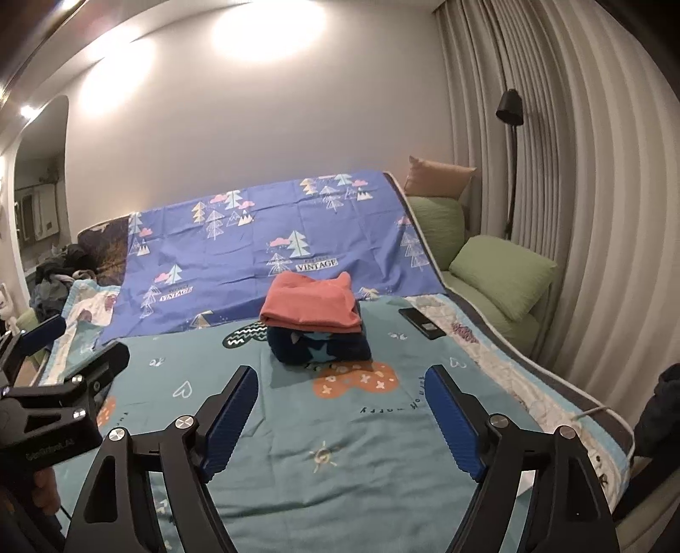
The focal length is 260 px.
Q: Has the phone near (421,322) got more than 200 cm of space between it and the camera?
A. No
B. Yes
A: A
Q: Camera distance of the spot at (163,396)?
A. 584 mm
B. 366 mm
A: B
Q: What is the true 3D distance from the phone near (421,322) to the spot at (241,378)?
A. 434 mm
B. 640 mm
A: B
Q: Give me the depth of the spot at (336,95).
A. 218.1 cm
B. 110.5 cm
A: B
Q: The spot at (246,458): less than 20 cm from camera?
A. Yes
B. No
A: B
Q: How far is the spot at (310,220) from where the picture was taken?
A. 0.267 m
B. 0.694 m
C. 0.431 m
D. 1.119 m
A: D
